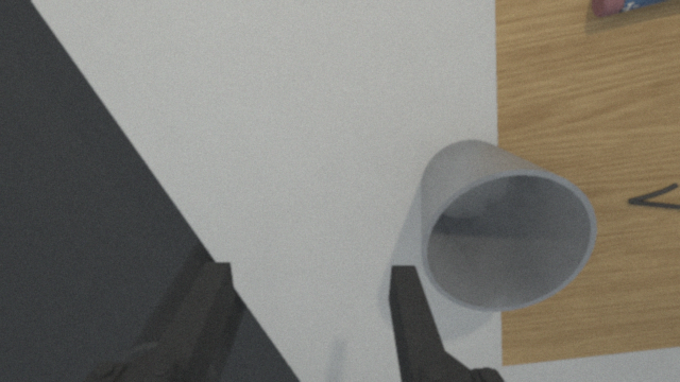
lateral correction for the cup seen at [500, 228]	right
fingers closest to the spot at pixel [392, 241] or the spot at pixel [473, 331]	the spot at pixel [392, 241]
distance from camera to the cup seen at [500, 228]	26.6 cm
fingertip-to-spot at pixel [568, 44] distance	21.2 cm
